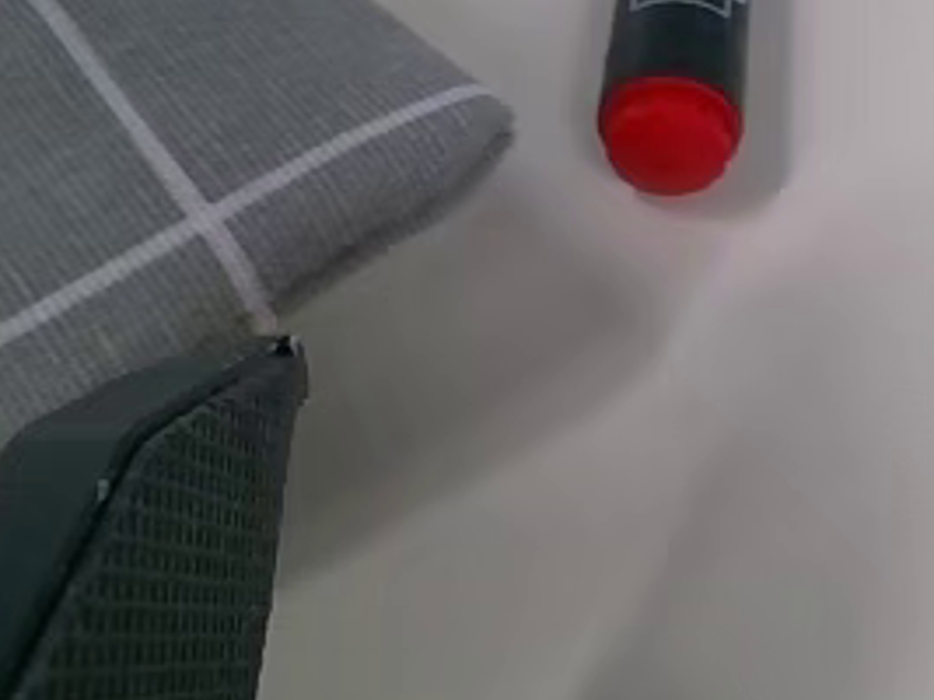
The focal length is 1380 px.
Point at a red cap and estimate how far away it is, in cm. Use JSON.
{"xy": [662, 127], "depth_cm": 16.9}
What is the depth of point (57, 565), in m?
0.066
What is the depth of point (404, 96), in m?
0.148
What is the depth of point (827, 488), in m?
0.159
